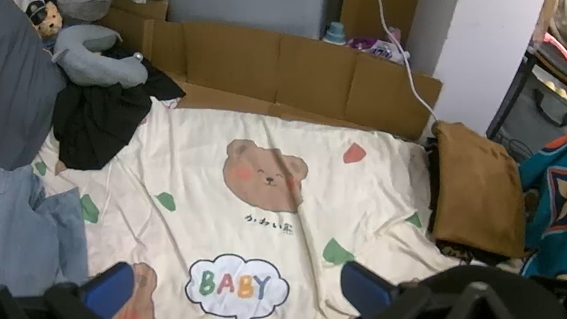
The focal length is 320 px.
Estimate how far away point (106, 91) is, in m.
0.74
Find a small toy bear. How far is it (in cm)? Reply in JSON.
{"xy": [46, 17], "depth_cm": 68.2}
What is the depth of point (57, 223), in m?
0.60
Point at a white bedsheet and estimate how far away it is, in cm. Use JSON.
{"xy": [243, 215], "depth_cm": 64.8}
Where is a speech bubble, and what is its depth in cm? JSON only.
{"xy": [236, 287], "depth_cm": 54.9}
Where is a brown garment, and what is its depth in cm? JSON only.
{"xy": [478, 211], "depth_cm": 55.0}
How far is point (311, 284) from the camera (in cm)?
54.8
